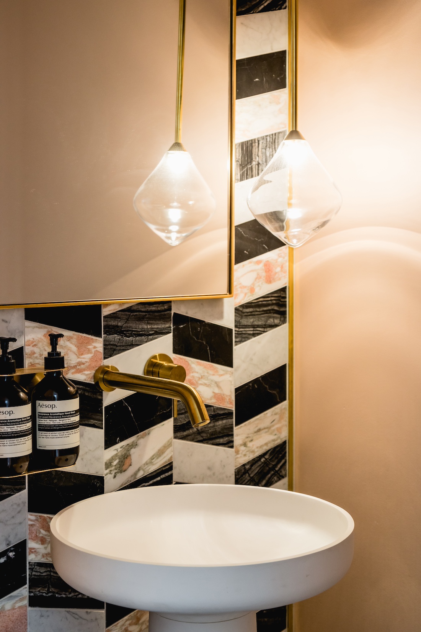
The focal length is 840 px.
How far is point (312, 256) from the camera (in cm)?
157.6
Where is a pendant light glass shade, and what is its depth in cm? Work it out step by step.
Position in the image: (294, 193)
Opposite edges: (293, 246), (296, 130)
Size in pixels = sqrt((296 - 293)^2 + (246 - 130)^2) = 116 px
Real size ≈ 18.1 cm
Distance from the camera = focal length * real size / size in pixels = 840 * 18.1 / 116 = 131.1 cm
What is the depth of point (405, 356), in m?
1.41
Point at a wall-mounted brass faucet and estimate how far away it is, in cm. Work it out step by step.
Position in the image: (157, 385)
Opposite edges: (98, 367), (204, 404)
Size in pixels = sqrt((204 - 98)^2 + (404 - 367)^2) = 112 px
Real size ≈ 17.3 cm
Distance from the camera = focal length * real size / size in pixels = 840 * 17.3 / 112 = 129.8 cm
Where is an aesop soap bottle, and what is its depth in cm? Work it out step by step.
Position in the image: (55, 415)
Opposite edges: (55, 334), (55, 466)
Size in pixels = 466 - 334 = 132 px
Real size ≈ 19.0 cm
Distance from the camera = focal length * real size / size in pixels = 840 * 19.0 / 132 = 120.9 cm
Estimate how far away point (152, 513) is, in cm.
133.5
